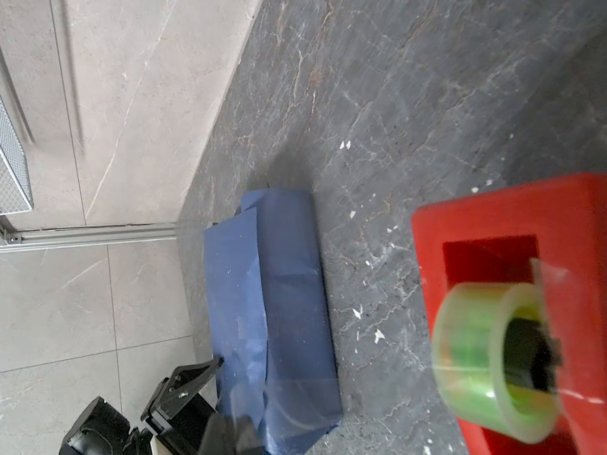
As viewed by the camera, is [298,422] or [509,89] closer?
[509,89]

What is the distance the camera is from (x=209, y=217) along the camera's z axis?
59.1 centimetres

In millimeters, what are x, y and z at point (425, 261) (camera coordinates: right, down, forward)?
(48, 14, 149)

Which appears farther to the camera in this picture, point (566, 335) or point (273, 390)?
point (273, 390)

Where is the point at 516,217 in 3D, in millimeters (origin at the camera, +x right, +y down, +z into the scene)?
(67, -3, 124)

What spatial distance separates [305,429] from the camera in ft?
0.887

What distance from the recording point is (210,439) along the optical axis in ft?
0.252

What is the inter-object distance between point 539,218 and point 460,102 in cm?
10.9

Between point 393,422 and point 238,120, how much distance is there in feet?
1.220

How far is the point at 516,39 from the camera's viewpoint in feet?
0.609

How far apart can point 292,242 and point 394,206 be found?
9.0 cm

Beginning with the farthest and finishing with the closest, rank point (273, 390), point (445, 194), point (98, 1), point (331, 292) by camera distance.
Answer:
point (98, 1)
point (331, 292)
point (273, 390)
point (445, 194)

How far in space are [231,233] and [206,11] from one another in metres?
0.274

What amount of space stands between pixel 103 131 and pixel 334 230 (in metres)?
0.447

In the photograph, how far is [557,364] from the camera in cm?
11.6

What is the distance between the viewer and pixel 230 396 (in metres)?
0.316

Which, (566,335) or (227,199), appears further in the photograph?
(227,199)

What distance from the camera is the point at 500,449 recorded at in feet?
0.482

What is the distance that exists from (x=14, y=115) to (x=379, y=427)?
597 millimetres

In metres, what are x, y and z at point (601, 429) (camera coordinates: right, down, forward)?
(0.082, 0.054, 0.111)

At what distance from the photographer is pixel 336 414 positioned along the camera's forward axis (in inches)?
11.69

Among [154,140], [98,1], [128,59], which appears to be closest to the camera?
[98,1]

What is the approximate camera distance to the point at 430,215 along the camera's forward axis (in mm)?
147
